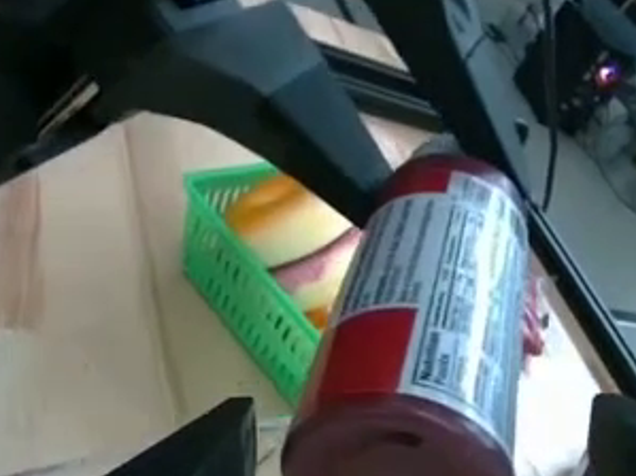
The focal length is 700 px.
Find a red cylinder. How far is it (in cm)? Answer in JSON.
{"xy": [400, 468], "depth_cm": 9.6}
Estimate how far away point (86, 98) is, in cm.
16.1
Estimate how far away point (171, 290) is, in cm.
37.8
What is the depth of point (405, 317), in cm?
10.7
